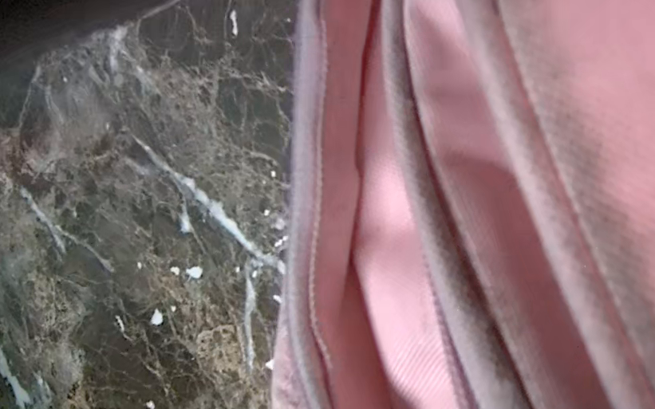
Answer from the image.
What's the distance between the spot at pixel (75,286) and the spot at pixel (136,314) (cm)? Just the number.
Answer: 4.7
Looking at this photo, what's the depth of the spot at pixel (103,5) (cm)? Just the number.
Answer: 4.6
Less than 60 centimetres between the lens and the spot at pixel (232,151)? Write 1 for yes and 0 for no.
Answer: 1
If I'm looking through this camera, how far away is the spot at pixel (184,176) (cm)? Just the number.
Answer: 25.5
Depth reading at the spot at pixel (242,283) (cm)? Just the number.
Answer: 23.1
